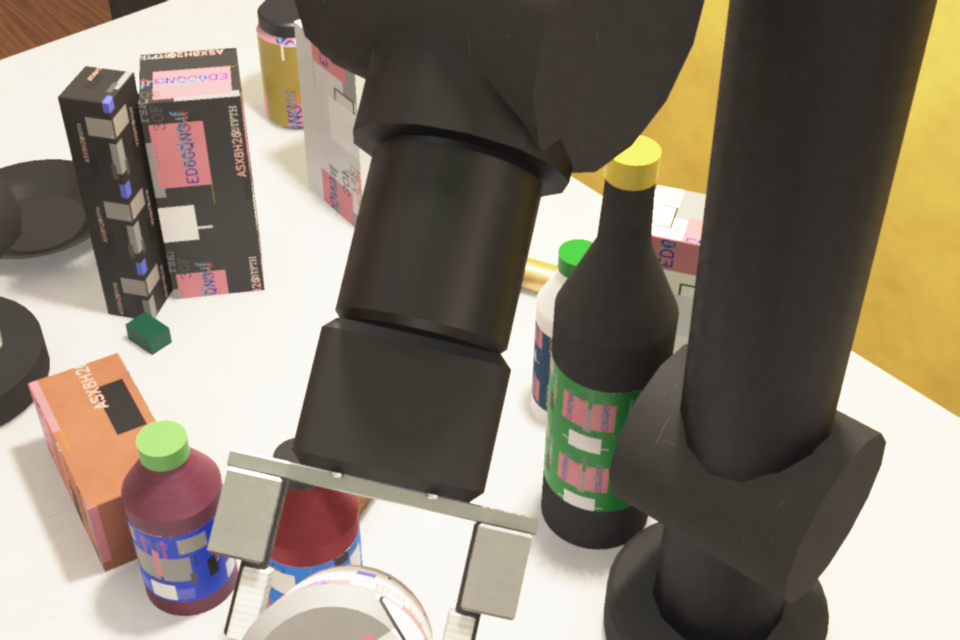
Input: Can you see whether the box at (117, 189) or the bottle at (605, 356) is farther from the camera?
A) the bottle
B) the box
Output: B
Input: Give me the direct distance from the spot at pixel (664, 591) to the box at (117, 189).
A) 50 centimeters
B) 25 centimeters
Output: A
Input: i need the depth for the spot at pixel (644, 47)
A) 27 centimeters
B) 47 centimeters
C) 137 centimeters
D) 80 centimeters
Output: B
